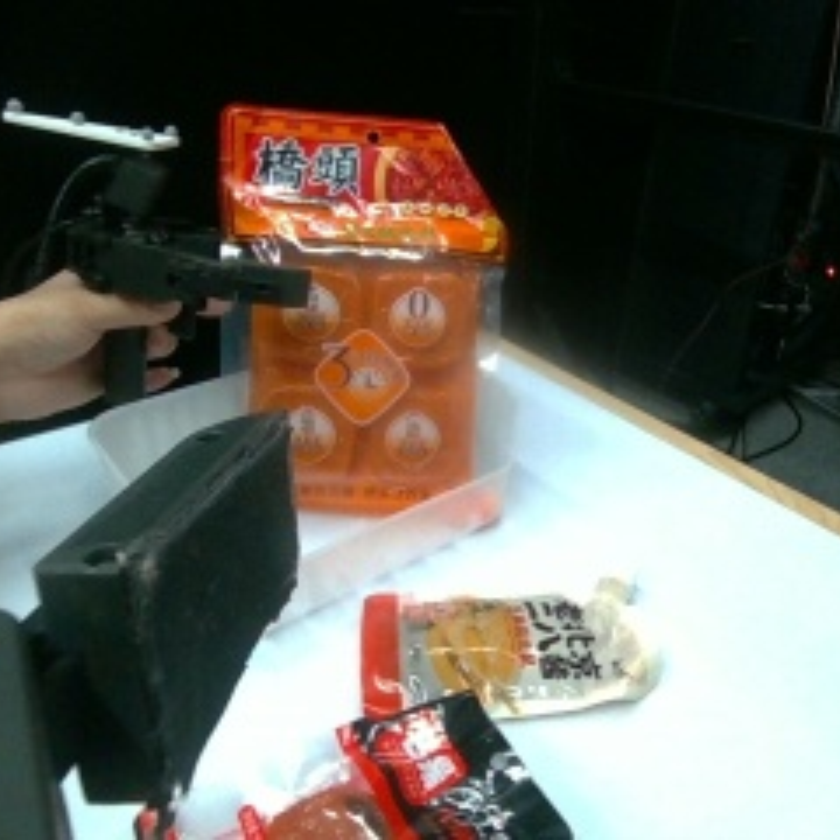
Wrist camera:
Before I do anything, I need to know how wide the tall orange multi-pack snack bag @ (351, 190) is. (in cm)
15.9 cm
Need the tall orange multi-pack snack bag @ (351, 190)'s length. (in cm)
26.2 cm
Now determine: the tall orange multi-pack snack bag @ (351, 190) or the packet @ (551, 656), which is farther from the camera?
The tall orange multi-pack snack bag
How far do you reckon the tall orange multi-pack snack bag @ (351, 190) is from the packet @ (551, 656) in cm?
31.5 cm
